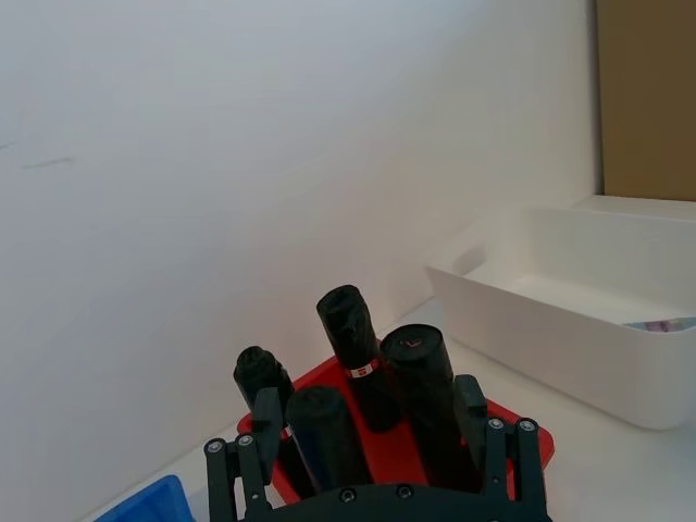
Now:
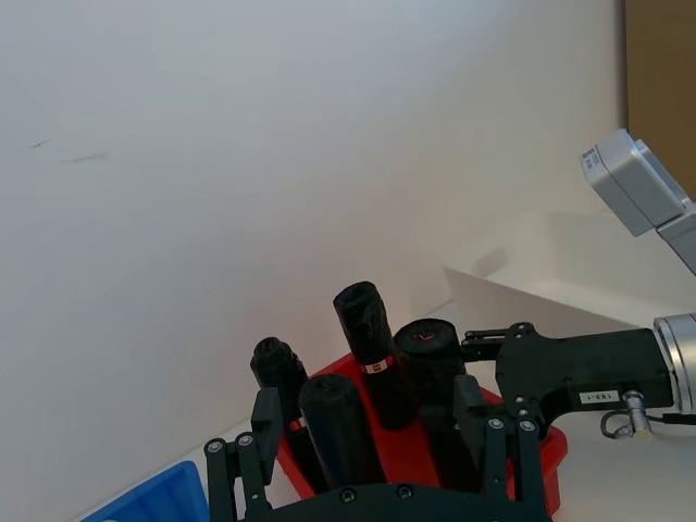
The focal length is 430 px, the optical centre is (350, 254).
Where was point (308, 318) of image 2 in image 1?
[289, 321]
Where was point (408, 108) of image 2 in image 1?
[385, 105]
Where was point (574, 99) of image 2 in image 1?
[548, 94]
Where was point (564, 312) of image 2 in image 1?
[546, 311]
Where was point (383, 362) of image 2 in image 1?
[368, 366]
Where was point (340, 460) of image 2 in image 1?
[331, 472]
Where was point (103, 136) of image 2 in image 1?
[69, 140]
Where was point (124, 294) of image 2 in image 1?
[97, 305]
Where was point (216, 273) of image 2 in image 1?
[194, 279]
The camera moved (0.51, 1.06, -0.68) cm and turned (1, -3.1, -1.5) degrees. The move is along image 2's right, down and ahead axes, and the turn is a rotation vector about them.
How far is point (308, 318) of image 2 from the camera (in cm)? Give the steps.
In image 1: (289, 321)
Lens distortion: small
Without the rotation = (289, 321) rotated by (-1, 3.1, 1.5) degrees = (311, 327)
Shift in y = 327 - 318 = 9 px, too small to triangulate
Estimated depth ≈ 55.9 cm
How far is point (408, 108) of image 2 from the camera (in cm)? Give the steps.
In image 1: (385, 105)
Lens distortion: small
Without the rotation = (385, 105) rotated by (-1, 3.1, 1.5) degrees = (412, 114)
Shift in y = 114 - 108 = 6 px, too small to triangulate
Estimated depth ≈ 57.8 cm
